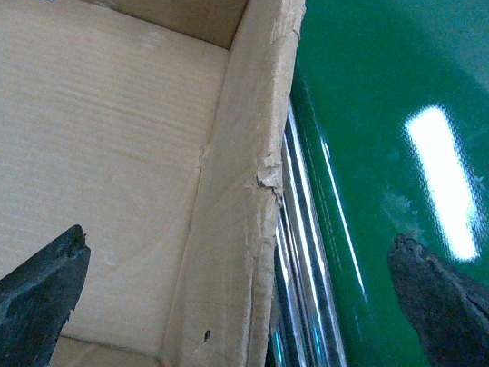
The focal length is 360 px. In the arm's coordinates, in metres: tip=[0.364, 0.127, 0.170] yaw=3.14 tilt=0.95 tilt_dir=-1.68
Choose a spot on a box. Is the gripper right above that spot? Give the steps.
Box: at (117, 107)
Where the gripper would land: (181, 285)
Error right in the image: about -0.064 m
Error up in the image: about 0.159 m
Image right, in the arm's axes = (cos(yaw), sin(yaw)) = (cos(3.14), sin(3.14)) = (-1.000, 0.002)
Image up, in the arm's axes = (-sin(yaw), cos(yaw)) = (-0.002, -1.000)
Move = error right * image right + error up * image up = -0.064 * (-1.000, 0.002) + 0.159 * (-0.002, -1.000) = (0.064, -0.159) m
Target = tip + move = (0.364, 0.127) + (0.064, -0.159) = (0.428, -0.032) m
Distance to move = sqrt(0.064^2 + (-0.159)^2) = 0.171 m
Lined up (within 0.02 m)? 0.171 >= 0.02, so no
